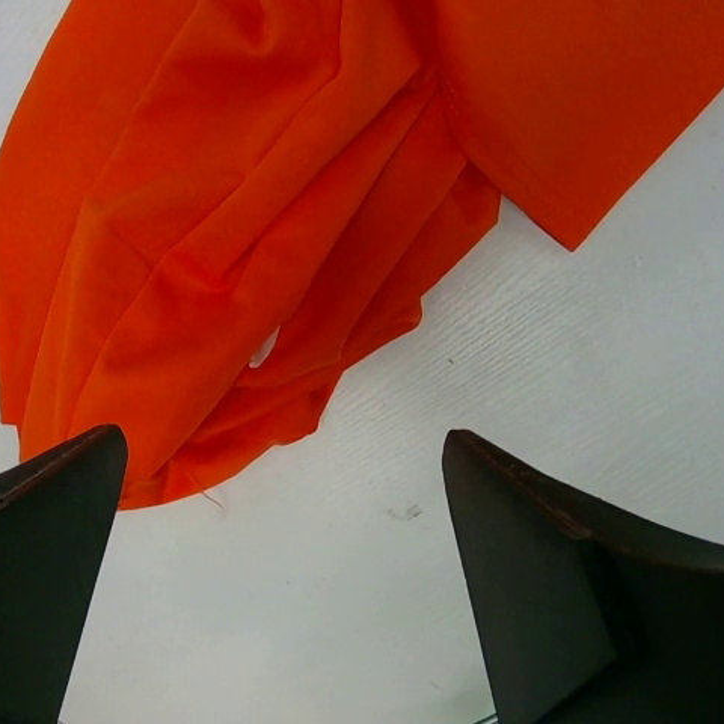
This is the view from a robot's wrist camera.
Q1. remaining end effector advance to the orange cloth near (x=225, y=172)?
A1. 11.8 cm

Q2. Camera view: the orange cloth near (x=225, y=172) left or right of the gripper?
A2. left

